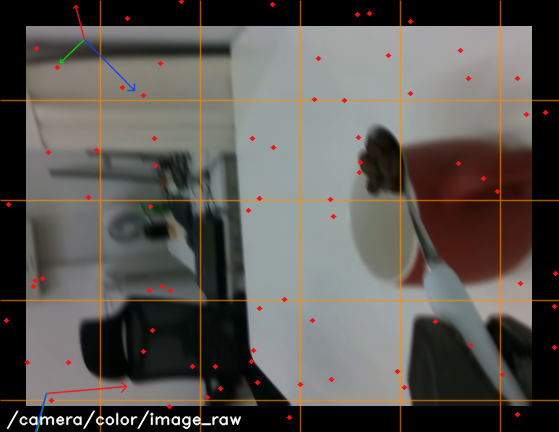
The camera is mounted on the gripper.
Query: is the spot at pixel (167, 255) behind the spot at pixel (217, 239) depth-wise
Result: yep
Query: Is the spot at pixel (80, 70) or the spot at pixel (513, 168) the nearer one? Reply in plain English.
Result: The spot at pixel (513, 168).
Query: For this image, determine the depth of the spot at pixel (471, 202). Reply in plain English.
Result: Somewhere near 25 centimetres.
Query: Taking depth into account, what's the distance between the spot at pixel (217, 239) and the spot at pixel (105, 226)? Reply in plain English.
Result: Looks like 150 centimetres.
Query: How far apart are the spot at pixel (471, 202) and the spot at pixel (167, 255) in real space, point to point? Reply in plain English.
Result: roughly 262 centimetres
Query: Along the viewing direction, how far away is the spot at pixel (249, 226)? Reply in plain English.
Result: It's about 82 centimetres away.
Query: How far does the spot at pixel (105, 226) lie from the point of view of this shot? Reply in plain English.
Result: It's 257 centimetres away.
